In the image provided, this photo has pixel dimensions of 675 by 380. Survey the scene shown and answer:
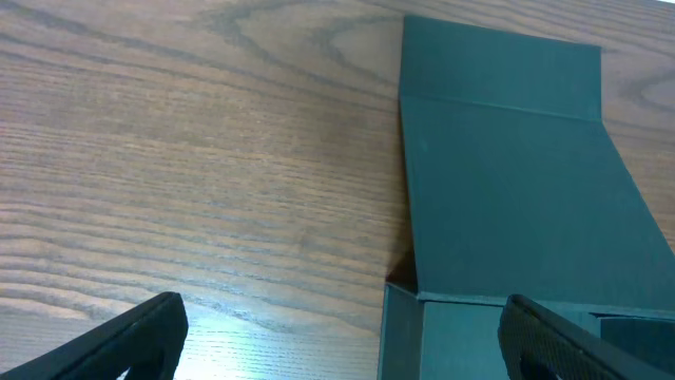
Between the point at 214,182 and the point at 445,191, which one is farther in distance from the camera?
the point at 214,182

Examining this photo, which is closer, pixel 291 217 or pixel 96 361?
pixel 96 361

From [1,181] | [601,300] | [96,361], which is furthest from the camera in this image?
[1,181]

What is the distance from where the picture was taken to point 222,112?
285 mm

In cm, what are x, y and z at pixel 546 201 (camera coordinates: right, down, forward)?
(15.6, 0.8, 25.7)

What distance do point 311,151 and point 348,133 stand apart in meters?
0.036

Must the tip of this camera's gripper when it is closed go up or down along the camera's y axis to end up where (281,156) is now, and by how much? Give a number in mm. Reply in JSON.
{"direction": "up", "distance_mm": 62}

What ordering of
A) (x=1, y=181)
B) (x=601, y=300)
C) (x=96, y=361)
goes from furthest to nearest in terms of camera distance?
1. (x=1, y=181)
2. (x=601, y=300)
3. (x=96, y=361)

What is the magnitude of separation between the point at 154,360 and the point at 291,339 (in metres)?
0.201

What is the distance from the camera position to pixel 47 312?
0.251 meters

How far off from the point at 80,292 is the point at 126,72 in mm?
177

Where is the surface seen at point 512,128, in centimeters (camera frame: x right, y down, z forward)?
(15.1, -5.5, 29.9)

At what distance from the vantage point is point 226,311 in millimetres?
265

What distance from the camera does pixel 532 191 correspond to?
0.261 m

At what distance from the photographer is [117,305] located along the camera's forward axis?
25.7 cm

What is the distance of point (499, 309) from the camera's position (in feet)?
0.951

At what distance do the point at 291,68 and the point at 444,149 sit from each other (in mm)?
147

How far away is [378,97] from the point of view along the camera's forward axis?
0.992ft

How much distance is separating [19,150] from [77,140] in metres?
0.041

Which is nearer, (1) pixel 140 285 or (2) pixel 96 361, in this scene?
(2) pixel 96 361

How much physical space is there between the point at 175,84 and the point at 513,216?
0.932ft

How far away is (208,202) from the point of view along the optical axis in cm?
27.4

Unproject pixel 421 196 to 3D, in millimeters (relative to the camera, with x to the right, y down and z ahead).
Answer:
(58, 4, 243)

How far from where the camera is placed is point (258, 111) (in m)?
0.288

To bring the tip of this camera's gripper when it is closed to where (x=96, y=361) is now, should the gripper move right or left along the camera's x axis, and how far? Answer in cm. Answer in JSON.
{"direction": "left", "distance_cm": 4.5}

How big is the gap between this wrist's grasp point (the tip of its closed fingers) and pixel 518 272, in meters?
0.171

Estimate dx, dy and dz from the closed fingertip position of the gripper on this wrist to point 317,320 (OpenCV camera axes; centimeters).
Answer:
(-1.7, 6.9, 17.7)
